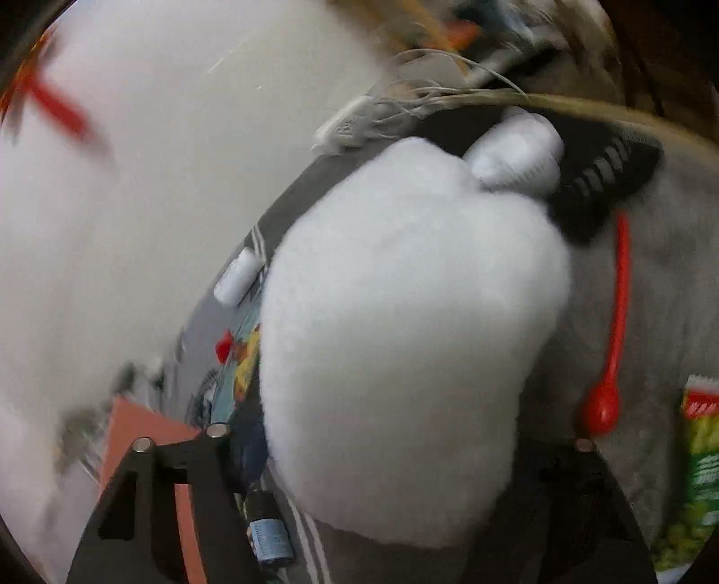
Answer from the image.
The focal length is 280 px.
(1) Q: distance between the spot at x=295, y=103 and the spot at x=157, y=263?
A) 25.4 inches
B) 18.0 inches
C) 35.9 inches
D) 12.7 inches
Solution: B
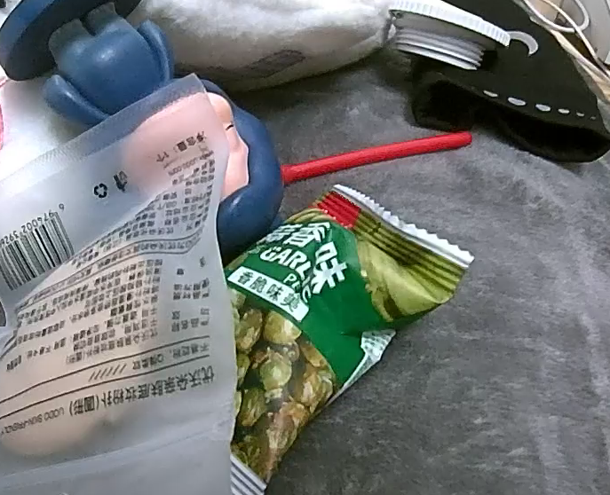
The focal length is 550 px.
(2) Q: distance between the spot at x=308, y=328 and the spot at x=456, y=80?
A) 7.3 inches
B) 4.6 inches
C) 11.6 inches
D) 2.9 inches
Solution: A
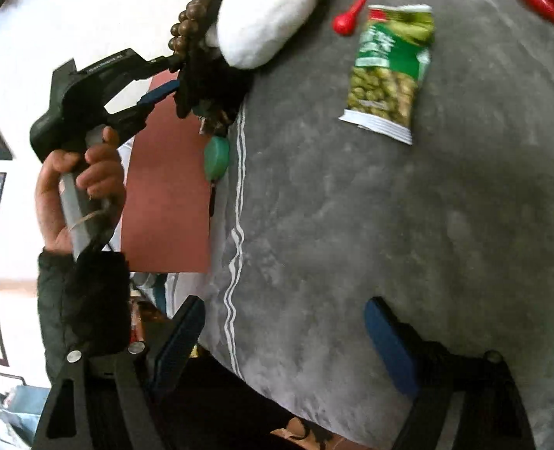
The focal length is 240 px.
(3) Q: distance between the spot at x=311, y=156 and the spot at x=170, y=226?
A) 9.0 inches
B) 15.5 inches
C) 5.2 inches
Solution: A
